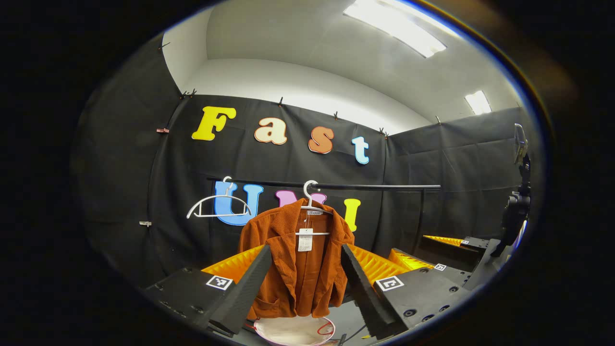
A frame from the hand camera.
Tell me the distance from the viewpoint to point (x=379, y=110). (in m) 1.854m.
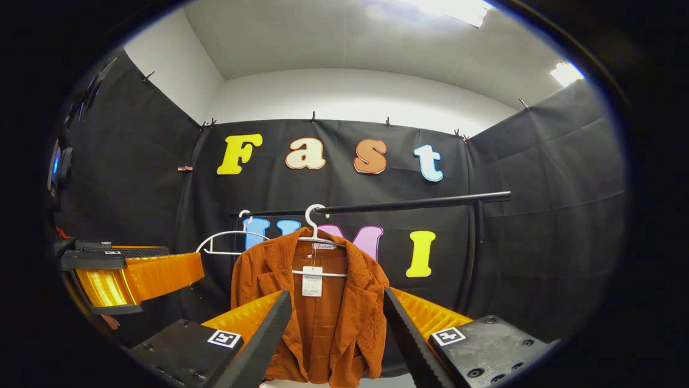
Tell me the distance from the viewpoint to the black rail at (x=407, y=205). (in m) 0.353m.
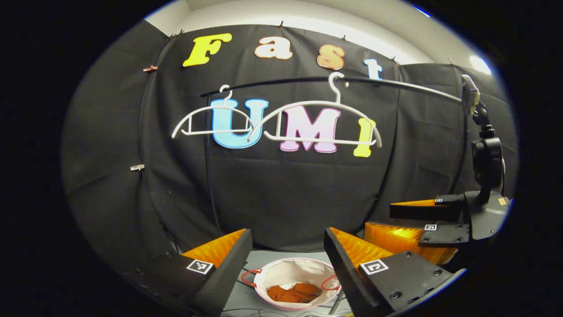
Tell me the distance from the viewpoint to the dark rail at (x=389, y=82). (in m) 0.228m.
